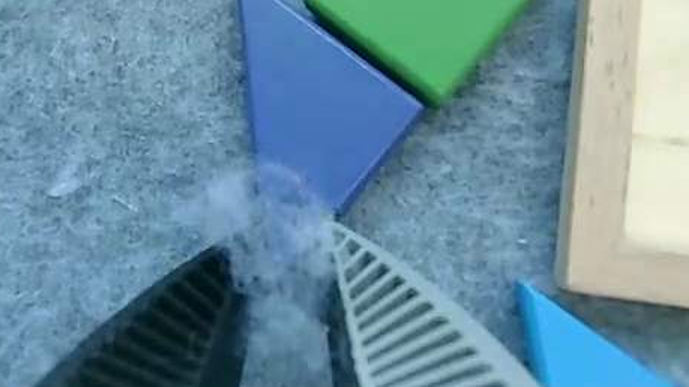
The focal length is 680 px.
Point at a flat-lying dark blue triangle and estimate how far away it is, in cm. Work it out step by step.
Location: (327, 116)
Edge pixels: (253, 140), (333, 38)
Span in pixels = √((333 − 253)² + (140 − 38)²) = 130 px
Actual span ≈ 2.5 cm
Distance = focal length × actual span / span in pixels = 680 × 2.5 / 130 = 13.1 cm
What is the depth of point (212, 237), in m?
0.127
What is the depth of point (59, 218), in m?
0.140
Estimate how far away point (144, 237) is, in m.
0.138
